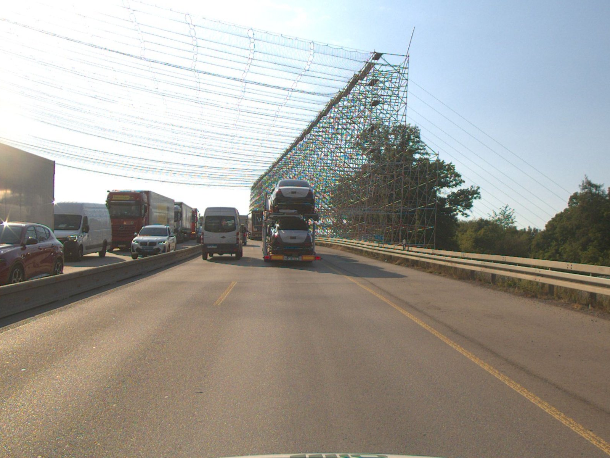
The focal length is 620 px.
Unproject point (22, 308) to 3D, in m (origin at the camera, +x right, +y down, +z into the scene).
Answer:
(-5.04, 1.36, 11.01)

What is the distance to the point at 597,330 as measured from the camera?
978 cm

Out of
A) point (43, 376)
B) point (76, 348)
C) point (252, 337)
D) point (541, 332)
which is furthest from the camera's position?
point (541, 332)

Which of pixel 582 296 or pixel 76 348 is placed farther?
pixel 582 296

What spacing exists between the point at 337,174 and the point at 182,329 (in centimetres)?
6182

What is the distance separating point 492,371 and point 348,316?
14.9 ft

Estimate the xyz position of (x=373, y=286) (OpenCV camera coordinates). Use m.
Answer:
(1.91, 1.54, 17.29)

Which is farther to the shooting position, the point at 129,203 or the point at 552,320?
the point at 129,203

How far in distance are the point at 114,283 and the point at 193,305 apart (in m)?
5.51

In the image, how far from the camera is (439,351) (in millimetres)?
7896

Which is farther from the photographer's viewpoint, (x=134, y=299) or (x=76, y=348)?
(x=134, y=299)

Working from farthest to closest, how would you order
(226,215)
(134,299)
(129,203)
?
(129,203) > (226,215) > (134,299)

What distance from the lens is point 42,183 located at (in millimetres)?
22776

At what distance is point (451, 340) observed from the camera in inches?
345

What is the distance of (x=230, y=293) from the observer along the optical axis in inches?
596

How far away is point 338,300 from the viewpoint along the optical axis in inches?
540

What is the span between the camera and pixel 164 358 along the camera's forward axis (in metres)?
7.42

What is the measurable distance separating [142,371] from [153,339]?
2.00 m

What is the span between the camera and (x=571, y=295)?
1538cm

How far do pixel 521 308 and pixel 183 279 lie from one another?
1055 centimetres

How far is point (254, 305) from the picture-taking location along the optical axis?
12.6 m

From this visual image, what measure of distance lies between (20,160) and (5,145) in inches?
49.0

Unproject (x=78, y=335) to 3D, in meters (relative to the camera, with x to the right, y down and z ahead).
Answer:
(-3.25, 1.46, 8.85)
